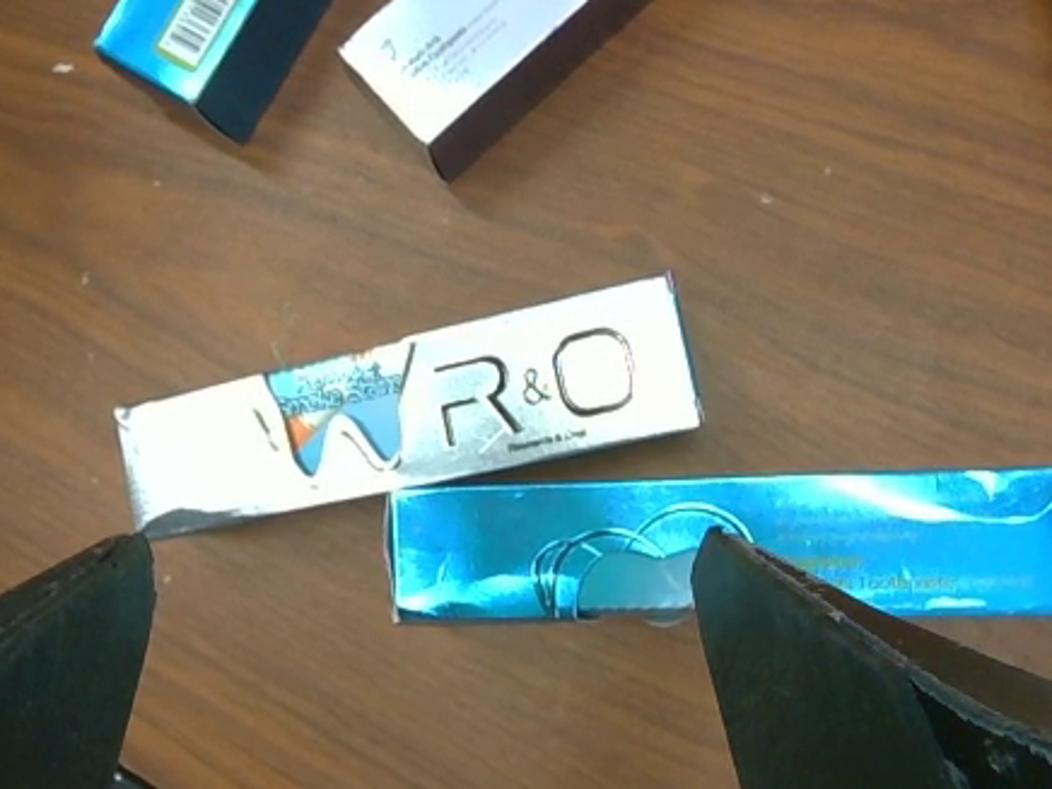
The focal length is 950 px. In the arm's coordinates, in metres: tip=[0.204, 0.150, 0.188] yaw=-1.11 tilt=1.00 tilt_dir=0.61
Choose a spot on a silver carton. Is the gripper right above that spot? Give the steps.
Silver carton: at (411, 423)
Spot straight below the gripper: (529, 544)
Offset right in the image ≈ -0.038 m
Offset up in the image ≈ 0.037 m
Image right, in the arm's axes = (cos(yaw), sin(yaw)) = (cos(-1.11), sin(-1.11)) = (0.445, -0.896)
Image up, in the arm's axes = (-sin(yaw), cos(yaw)) = (0.896, 0.445)
Move = offset right × image right + offset up × image up = -0.038 × (0.445, -0.896) + 0.037 × (0.896, 0.445) = (0.016, 0.051) m
Goal = tip + move = (0.204, 0.150) + (0.016, 0.051) = (0.220, 0.201) m
Distance to move = √(0.016² + 0.051²) = 0.053 m
Lined up (within 0.02 m)? 0.053 ≥ 0.02, so no
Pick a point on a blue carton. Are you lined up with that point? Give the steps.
Blue carton: at (869, 536)
Spot straight below the gripper: (529, 544)
Offset right in the image ≈ 0.091 m
Offset up in the image ≈ 0.002 m
Image right, in the arm's axes = (cos(yaw), sin(yaw)) = (cos(-1.11), sin(-1.11)) = (0.445, -0.896)
Image up, in the arm's axes = (-sin(yaw), cos(yaw)) = (0.896, 0.445)
Move = offset right × image right + offset up × image up = 0.091 × (0.445, -0.896) + 0.002 × (0.896, 0.445) = (0.042, -0.081) m
Goal = tip + move = (0.204, 0.150) + (0.042, -0.081) = (0.246, 0.069) m
Distance to move = √(0.042² + (-0.081)²) = 0.091 m
Lined up (within 0.02 m)? 0.091 ≥ 0.02, so no
